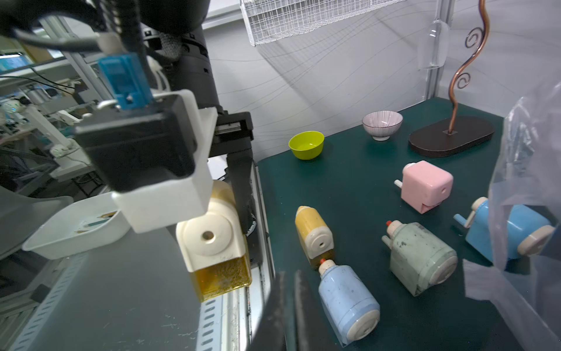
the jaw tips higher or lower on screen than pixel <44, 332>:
higher
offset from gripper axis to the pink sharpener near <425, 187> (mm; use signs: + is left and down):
[-254, 101]
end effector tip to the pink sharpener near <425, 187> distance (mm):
375
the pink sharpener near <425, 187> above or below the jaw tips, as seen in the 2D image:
above
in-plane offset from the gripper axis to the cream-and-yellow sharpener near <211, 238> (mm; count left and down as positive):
[59, 21]
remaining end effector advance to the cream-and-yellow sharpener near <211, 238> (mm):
49
